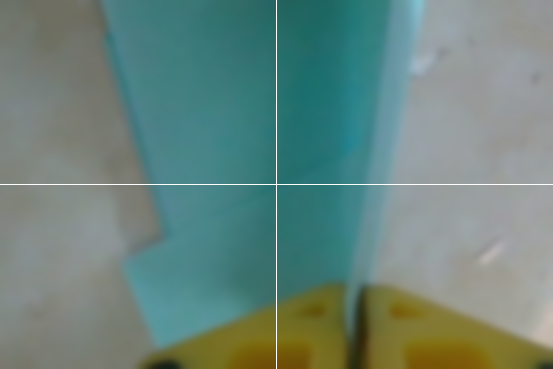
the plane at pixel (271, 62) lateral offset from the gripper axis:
19 mm to the left
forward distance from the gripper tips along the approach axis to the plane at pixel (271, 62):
37 mm
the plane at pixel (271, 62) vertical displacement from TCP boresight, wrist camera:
34 mm up
